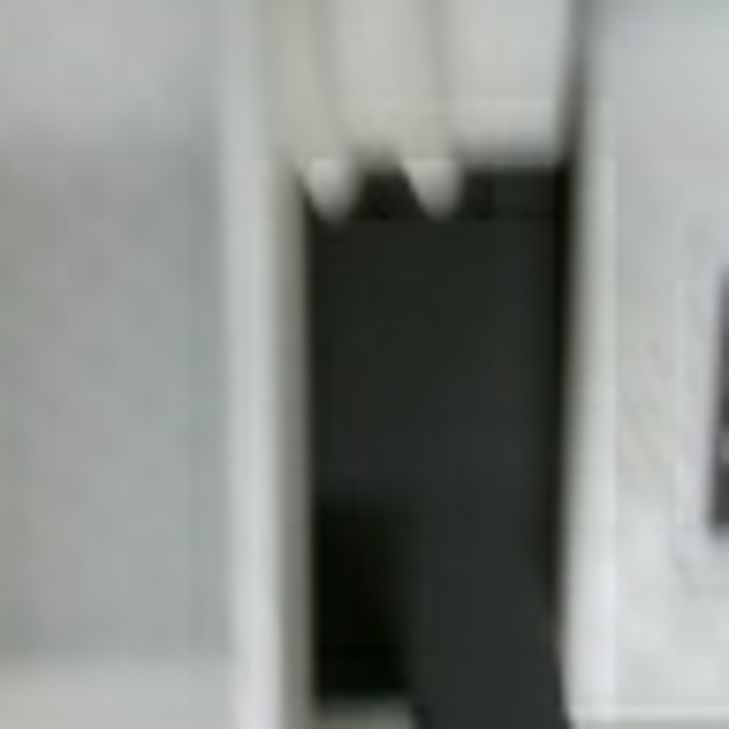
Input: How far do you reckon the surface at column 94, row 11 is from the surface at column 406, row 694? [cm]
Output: 6.4 cm
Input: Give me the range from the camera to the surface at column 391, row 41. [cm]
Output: 9.7 cm
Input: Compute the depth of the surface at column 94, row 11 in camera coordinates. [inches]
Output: 5.4 in
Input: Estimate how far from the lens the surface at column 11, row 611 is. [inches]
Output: 6.1 in
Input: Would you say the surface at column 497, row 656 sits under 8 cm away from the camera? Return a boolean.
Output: False
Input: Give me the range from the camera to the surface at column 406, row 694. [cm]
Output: 15.9 cm
